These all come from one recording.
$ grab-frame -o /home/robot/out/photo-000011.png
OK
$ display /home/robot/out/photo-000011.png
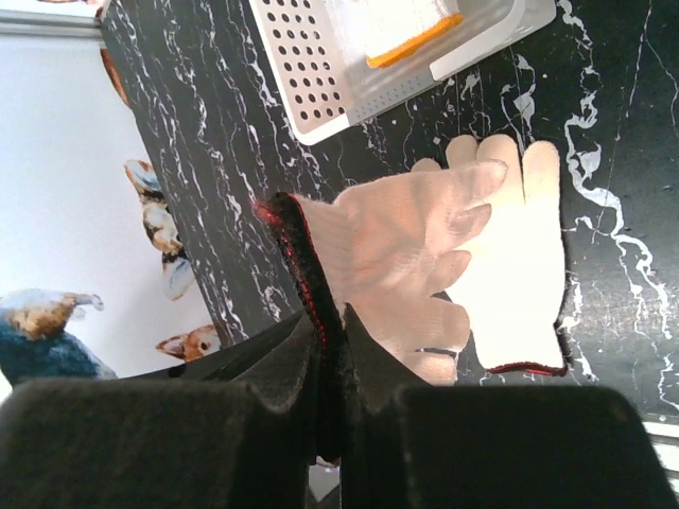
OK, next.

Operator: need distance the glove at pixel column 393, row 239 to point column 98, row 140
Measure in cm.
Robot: around 82.3 centimetres
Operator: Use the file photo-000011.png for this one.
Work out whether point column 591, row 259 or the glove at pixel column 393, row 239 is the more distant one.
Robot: point column 591, row 259
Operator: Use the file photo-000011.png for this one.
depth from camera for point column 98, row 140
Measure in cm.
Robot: around 80.0 centimetres
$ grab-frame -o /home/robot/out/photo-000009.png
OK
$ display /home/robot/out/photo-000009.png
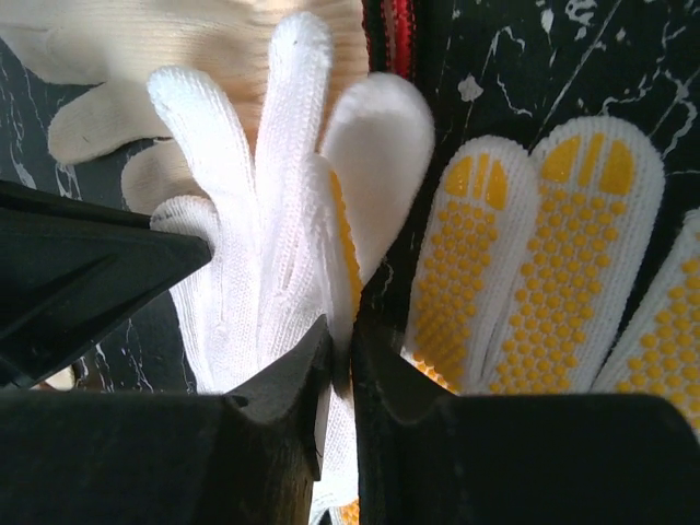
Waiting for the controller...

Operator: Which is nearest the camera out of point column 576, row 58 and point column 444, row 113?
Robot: point column 576, row 58
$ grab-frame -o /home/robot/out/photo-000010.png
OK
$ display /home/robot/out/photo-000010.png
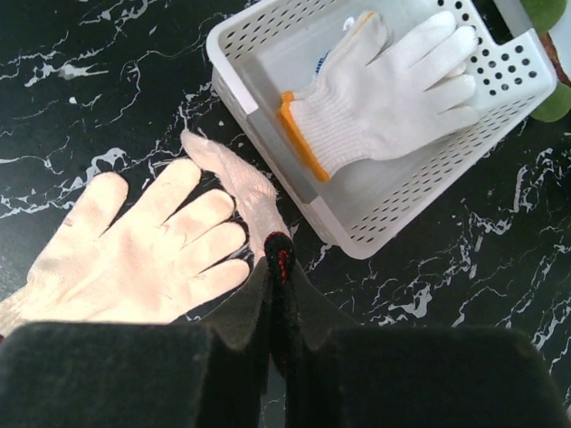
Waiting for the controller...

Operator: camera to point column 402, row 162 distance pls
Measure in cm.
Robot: around 39.0 centimetres
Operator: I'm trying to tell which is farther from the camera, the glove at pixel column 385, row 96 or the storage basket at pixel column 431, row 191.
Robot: the glove
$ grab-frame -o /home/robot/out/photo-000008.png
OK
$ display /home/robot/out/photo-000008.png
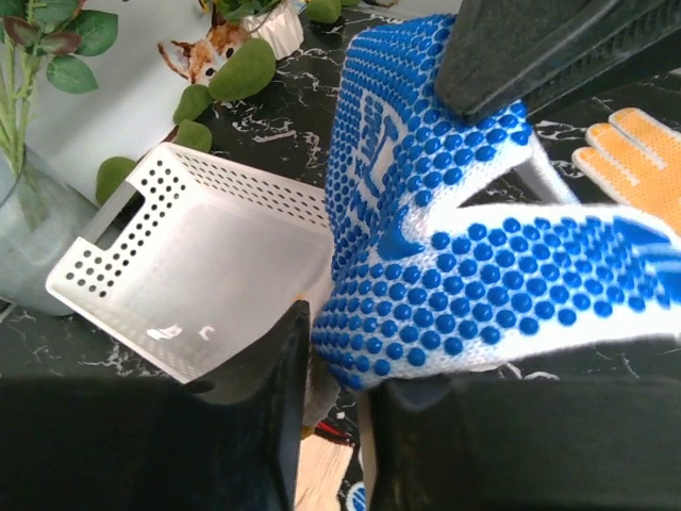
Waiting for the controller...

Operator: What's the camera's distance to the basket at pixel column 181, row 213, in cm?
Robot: around 53.2 centimetres
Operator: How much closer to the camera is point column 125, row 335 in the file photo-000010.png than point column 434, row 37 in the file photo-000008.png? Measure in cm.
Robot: 6.8 centimetres
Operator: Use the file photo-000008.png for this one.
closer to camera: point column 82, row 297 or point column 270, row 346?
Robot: point column 270, row 346
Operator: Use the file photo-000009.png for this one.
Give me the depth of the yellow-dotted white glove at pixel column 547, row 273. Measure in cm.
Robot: around 11.3 centimetres
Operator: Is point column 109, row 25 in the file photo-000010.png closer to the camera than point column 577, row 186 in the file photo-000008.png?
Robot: yes
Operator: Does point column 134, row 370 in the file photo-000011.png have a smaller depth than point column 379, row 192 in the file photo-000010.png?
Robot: no
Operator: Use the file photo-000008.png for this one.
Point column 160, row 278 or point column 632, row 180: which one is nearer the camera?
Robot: point column 632, row 180
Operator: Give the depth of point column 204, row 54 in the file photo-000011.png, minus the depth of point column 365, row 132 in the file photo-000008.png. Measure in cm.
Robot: 44.9 centimetres
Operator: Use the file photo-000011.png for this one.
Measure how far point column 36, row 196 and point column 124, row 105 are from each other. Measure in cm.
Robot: around 25.7 centimetres
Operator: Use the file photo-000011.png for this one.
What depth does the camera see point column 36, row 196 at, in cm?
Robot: around 71.8 centimetres
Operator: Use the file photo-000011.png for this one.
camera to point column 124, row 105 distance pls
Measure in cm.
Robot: around 84.4 centimetres
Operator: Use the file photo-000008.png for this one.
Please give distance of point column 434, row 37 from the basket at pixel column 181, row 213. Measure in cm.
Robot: around 48.3 centimetres
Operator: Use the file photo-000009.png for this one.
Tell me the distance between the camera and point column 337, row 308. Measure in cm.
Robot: around 12.6 centimetres
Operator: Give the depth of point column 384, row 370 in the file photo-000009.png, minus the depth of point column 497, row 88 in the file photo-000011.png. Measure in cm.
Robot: -22.7 centimetres
